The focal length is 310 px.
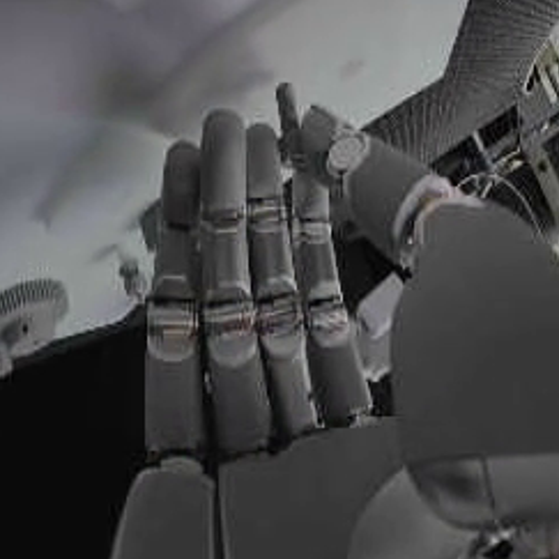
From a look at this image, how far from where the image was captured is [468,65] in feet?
0.697

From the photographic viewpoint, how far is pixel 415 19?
0.127m

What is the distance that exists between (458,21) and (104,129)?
196 millimetres

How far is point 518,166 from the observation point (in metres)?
0.997

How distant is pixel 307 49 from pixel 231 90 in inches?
1.40

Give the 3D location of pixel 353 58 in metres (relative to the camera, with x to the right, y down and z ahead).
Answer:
(0.034, -0.091, 0.139)

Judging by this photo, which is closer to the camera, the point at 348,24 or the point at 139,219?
the point at 348,24

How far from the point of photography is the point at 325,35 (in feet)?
0.377

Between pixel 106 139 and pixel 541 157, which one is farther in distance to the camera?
pixel 541 157

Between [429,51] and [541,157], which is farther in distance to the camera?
[541,157]

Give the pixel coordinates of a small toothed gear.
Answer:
(17, 316)

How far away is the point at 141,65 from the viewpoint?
91 millimetres

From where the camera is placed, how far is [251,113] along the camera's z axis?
0.479ft

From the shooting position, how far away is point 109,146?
0.116 m

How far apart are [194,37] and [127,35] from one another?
0.023 m

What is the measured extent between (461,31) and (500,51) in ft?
0.334

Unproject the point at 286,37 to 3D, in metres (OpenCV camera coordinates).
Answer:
(-0.001, -0.075, 0.108)

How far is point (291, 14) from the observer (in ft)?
0.322
